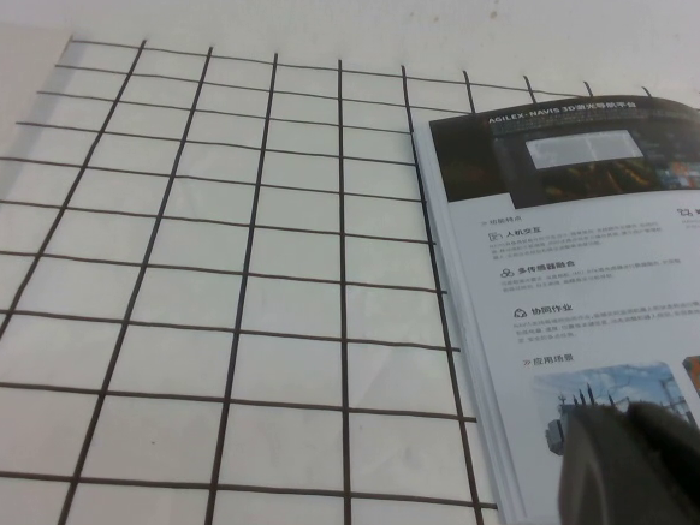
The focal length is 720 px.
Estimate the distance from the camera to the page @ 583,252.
About 37.6 cm.

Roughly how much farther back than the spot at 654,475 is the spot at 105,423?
About 19.4 cm.

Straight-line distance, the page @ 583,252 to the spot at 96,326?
About 24.1 cm.

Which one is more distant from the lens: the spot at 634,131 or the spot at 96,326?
The spot at 634,131.

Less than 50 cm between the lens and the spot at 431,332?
Yes.

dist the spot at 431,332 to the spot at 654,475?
About 25.7 cm.

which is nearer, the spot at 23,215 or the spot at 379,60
The spot at 23,215.

